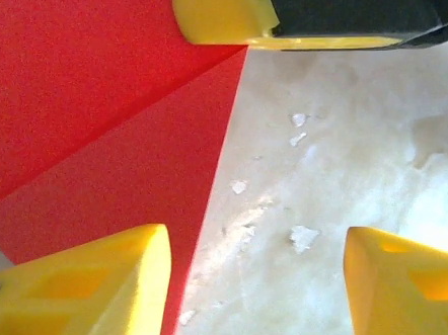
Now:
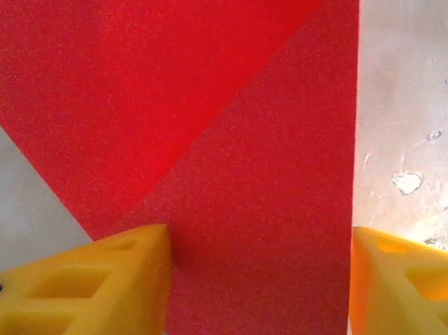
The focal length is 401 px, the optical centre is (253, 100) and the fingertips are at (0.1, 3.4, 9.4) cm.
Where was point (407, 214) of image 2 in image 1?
[237, 207]
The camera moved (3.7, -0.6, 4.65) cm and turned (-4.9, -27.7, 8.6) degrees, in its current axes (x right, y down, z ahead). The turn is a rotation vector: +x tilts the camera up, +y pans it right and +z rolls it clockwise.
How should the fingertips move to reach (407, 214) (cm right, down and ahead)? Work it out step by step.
In image 1: (237, 207)
Lens distortion: small
With the camera's turn undone = (237, 207) rotated by (4.9, 27.7, -8.6) degrees = (457, 166)
Disparity in x = 457 - 407 = 50 px
Pixels from centre = 457 - 253 = 204 px
Depth = (focal length * move right - pixels from centre * move ahead) / disparity = (401 * 3.7 - 204 * 4.65) / 50 = (1483.7 - 948.6) / 50 = 535.1 / 50 = 10.7 cm
Right of the camera = (x - centre x) * depth / focal length = (407 - 253) * 10.7 / 401 = 4.1 cm
Down from the camera = (y - centre y) * depth / focal length = (214 - 100) * 10.7 / 401 = 3.0 cm
From the fingertips = (right, down, depth) - fingertips = (4.1, 3.0, 10.7) - (0.1, 3.4, 9.4) = (4.0, -0.4, 1.3) cm
Between the fingers? maybe
